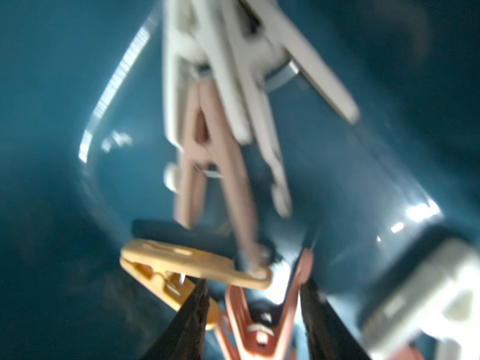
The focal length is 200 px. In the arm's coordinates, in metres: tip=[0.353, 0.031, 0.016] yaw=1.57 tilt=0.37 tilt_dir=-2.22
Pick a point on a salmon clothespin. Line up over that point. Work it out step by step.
Salmon clothespin: pixel (252, 333)
Where the gripper would land: (251, 289)
Error right in the image: about 0.002 m
Error up in the image: about -0.018 m
Image right, in the arm's axes = (cos(yaw), sin(yaw)) = (cos(1.57), sin(1.57)) = (0.001, 1.000)
Image up, in the arm's axes = (-sin(yaw), cos(yaw)) = (-1.000, 0.001)
Move = error right * image right + error up * image up = 0.002 * (0.001, 1.000) + (-0.018) * (-1.000, 0.001) = (0.018, 0.002) m
New position = tip + move = (0.353, 0.031) + (0.018, 0.002) = (0.371, 0.033) m
Distance to move = sqrt(0.018^2 + 0.002^2) = 0.018 m
Lined up to begin with (within 0.02 m)? 0.018 < 0.02, so yes
